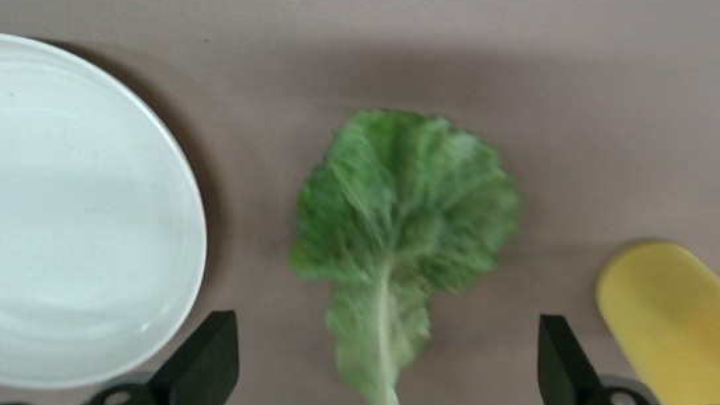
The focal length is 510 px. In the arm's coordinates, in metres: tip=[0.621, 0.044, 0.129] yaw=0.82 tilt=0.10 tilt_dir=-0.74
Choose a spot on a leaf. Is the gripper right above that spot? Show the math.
Leaf: pixel (400, 233)
Spot straight below the gripper: (404, 206)
Error right in the image ≈ -0.003 m
Error up in the image ≈ -0.015 m
Image right, in the arm's axes = (cos(yaw), sin(yaw)) = (cos(0.82), sin(0.82)) = (0.682, 0.731)
Image up, in the arm's axes = (-sin(yaw), cos(yaw)) = (-0.731, 0.682)
Move = error right * image right + error up * image up = -0.003 * (0.682, 0.731) + (-0.015) * (-0.731, 0.682) = (0.009, -0.012) m
New position = tip + move = (0.621, 0.044) + (0.009, -0.012) = (0.630, 0.032) m
Distance to move = sqrt(0.009^2 + (-0.012)^2) = 0.015 m
Lined up (within 0.02 m)? 0.015 < 0.02, so yes
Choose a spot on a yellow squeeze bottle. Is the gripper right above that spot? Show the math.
Yellow squeeze bottle: pixel (708, 350)
Spot straight below the gripper: (404, 206)
Error right in the image ≈ 0.129 m
Error up in the image ≈ -0.041 m
Image right, in the arm's axes = (cos(yaw), sin(yaw)) = (cos(0.82), sin(0.82)) = (0.682, 0.731)
Image up, in the arm's axes = (-sin(yaw), cos(yaw)) = (-0.731, 0.682)
Move = error right * image right + error up * image up = 0.129 * (0.682, 0.731) + (-0.041) * (-0.731, 0.682) = (0.118, 0.066) m
New position = tip + move = (0.621, 0.044) + (0.118, 0.066) = (0.739, 0.110) m
Distance to move = sqrt(0.118^2 + 0.066^2) = 0.135 m
Lined up (within 0.02 m)? 0.135 >= 0.02, so no
